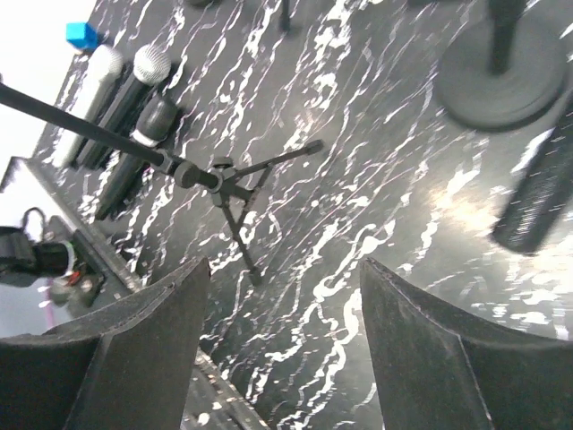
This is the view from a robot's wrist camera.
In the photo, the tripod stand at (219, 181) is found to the left of the gripper.
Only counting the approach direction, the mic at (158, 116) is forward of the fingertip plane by 35.5 centimeters.
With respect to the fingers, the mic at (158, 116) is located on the left.
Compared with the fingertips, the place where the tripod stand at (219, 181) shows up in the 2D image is higher.
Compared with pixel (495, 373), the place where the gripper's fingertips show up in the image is higher.
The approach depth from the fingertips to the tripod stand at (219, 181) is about 13.8 centimeters.
